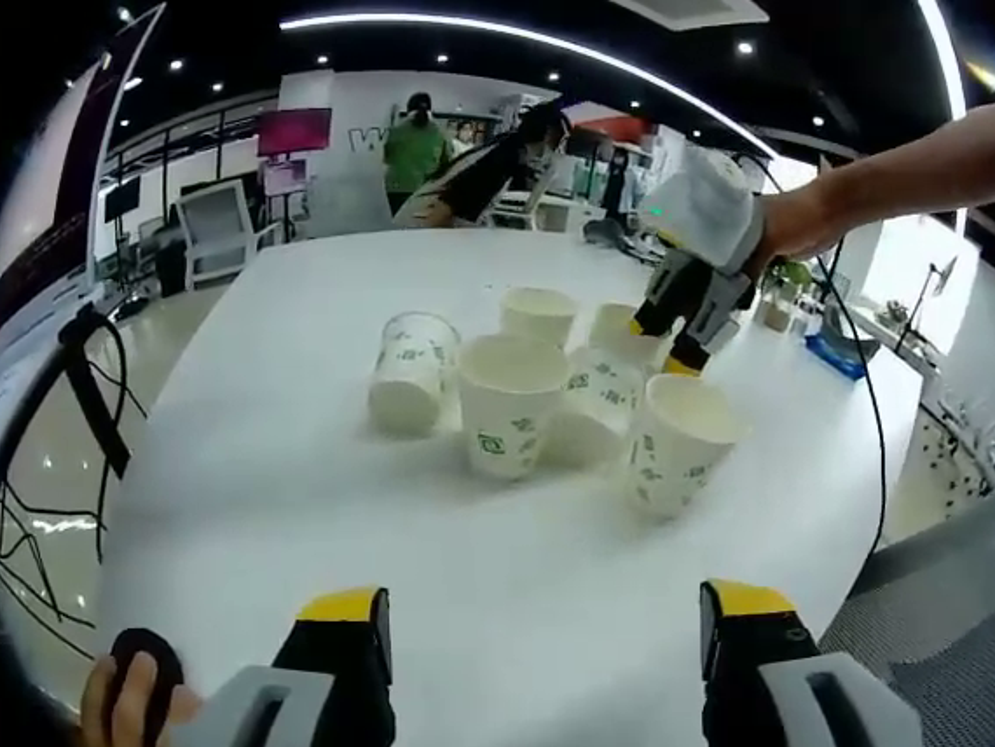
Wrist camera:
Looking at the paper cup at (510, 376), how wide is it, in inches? 2in.
